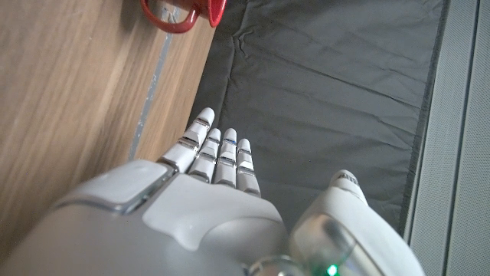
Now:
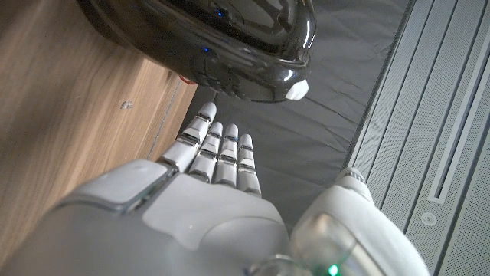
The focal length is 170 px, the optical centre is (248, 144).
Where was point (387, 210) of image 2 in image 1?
[463, 218]
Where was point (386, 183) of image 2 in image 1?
[450, 182]
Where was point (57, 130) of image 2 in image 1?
out of view
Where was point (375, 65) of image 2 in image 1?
[428, 28]
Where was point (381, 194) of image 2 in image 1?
[447, 197]
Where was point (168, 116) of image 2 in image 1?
[150, 128]
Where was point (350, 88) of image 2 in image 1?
[401, 62]
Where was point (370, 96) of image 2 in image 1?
[429, 68]
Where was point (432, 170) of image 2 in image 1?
out of view
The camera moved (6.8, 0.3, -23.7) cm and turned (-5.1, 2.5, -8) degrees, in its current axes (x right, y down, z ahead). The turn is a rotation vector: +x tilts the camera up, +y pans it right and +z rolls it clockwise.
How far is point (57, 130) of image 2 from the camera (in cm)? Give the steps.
Match in image 1: out of view, so can't triangulate
Depth by eye ≈ 17.4 cm
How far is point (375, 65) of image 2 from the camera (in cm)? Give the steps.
Match in image 1: (428, 28)
Lens distortion: small, but non-square pixels can throw off triangulation
Depth by eye ≈ 92.1 cm
